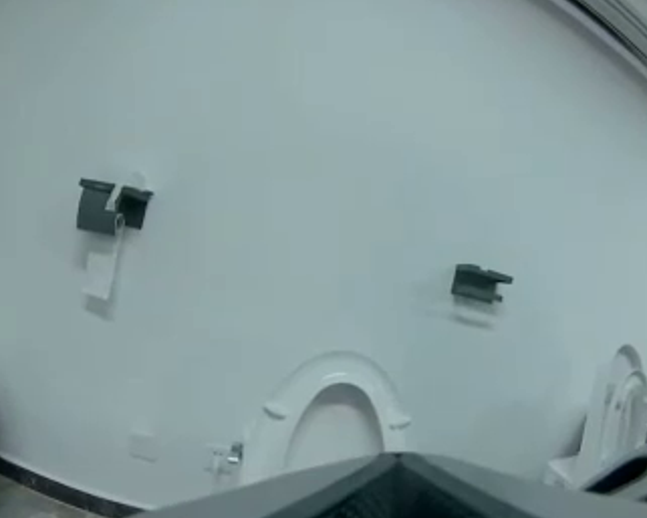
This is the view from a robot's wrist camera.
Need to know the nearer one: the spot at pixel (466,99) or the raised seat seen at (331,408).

the raised seat seen at (331,408)

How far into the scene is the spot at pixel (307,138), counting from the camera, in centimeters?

roughly 92.6 centimeters

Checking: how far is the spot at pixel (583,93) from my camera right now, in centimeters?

roughly 103.5 centimeters

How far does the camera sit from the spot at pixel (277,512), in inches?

roughly 2.5 inches

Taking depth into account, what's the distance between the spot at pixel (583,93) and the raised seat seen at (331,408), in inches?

roughly 66.2 inches

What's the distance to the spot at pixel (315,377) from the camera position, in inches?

roughly 22.5 inches

